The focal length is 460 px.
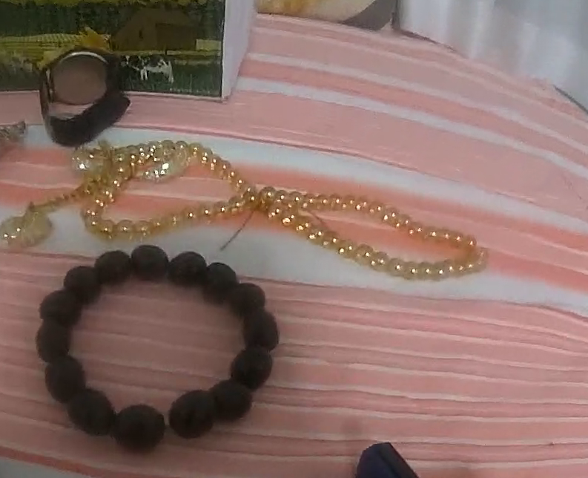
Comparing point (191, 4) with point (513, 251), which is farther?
point (191, 4)

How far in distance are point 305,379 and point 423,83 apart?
0.376 m

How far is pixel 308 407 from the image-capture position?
0.126 m

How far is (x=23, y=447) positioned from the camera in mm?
94

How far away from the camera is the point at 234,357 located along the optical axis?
0.442 ft

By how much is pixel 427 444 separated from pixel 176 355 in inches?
3.23

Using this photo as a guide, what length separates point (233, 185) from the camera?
20.9cm

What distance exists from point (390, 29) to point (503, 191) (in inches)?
16.68

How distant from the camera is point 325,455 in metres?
0.115

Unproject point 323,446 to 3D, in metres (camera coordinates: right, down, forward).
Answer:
(0.010, 0.056, 0.117)

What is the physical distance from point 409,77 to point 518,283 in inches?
11.59

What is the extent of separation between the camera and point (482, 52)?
607 millimetres

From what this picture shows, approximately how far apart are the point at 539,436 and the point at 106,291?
162 millimetres

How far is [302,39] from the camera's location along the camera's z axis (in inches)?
18.43

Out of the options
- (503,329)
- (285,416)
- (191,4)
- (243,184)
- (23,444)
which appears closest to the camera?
(23,444)

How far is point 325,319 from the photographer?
155 mm

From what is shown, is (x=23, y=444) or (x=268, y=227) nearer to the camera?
(x=23, y=444)

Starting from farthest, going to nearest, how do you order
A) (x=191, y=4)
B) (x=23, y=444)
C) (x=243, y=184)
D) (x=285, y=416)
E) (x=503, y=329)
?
1. (x=191, y=4)
2. (x=243, y=184)
3. (x=503, y=329)
4. (x=285, y=416)
5. (x=23, y=444)

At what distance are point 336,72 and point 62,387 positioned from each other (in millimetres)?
353

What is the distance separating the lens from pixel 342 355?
14.5cm

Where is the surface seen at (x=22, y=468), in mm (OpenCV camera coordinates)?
(-67, 58, 89)

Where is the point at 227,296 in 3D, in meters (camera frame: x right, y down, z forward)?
(-0.022, 0.019, 0.148)

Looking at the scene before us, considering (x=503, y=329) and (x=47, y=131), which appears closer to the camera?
(x=503, y=329)
